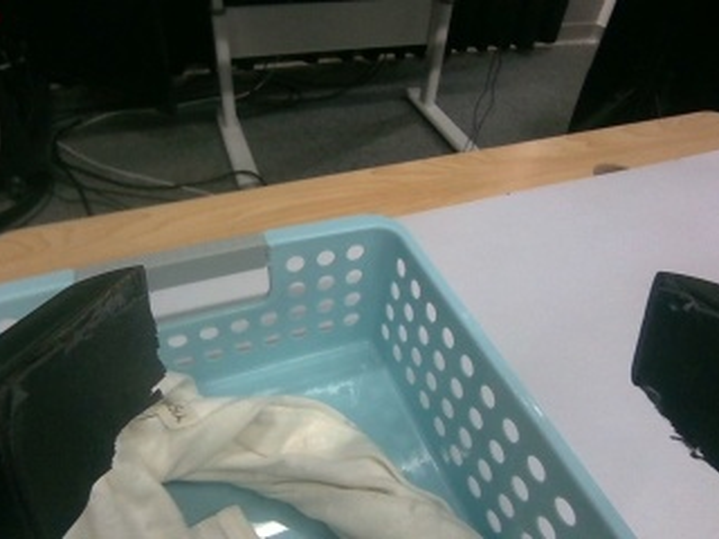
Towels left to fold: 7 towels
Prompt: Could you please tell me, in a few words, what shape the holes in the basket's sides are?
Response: Round or oval

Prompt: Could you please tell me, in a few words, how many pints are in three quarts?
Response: Six pints

Prompt: Report the point-to-point distance between the blue basket at pixel column 457, row 371 and the spot at pixel column 151, row 245. No need to be exact.
Response: 257mm

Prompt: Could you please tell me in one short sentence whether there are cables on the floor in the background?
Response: Yes, there are cables on the floor.

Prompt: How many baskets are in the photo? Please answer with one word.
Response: One

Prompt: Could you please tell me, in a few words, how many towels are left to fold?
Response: 7 towels

